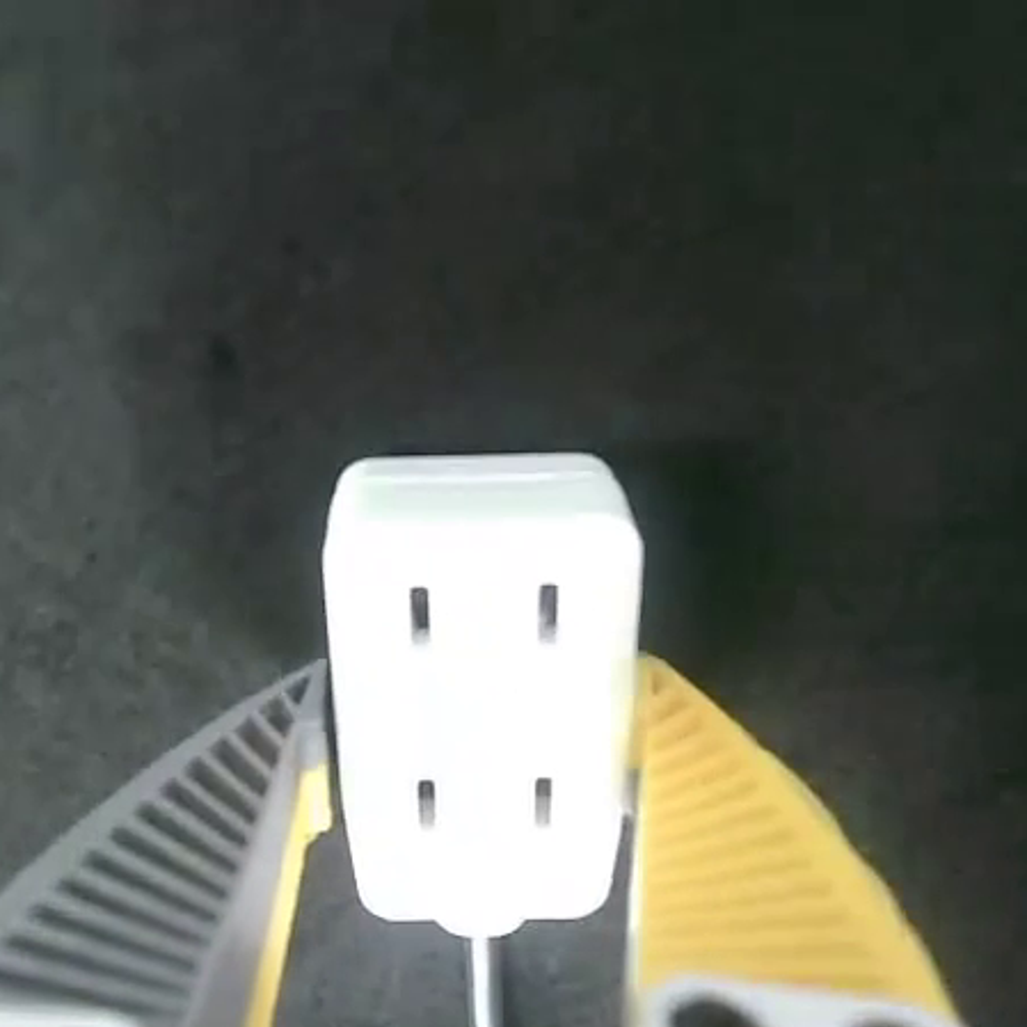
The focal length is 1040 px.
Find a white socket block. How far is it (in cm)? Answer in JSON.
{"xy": [481, 572], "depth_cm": 9.7}
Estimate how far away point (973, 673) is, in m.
0.120
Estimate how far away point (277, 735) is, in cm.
11.1
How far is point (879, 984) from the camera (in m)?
0.078
